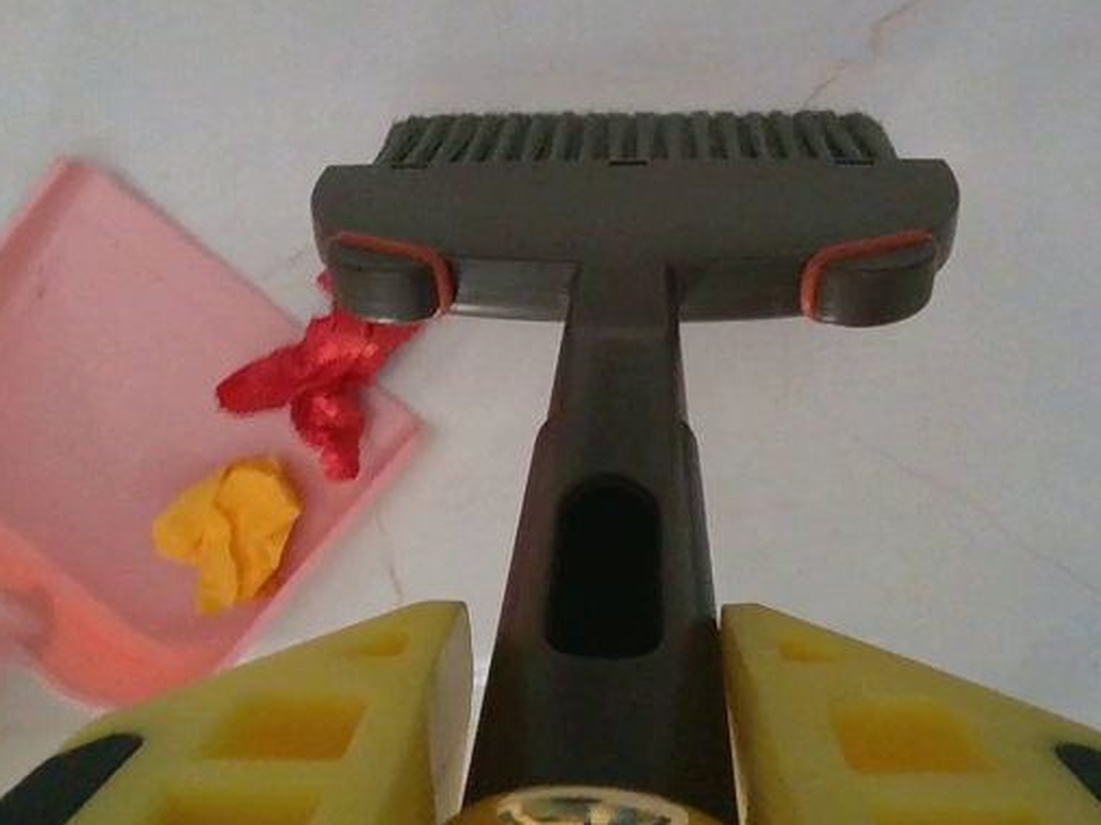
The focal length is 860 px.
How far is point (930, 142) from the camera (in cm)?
25.8
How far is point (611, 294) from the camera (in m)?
0.15
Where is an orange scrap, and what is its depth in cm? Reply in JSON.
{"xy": [231, 526], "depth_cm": 26.5}
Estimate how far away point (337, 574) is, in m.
0.28
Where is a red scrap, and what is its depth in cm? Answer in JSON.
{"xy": [313, 385], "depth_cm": 26.0}
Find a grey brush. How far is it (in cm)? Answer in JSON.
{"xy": [635, 211], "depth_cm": 18.1}
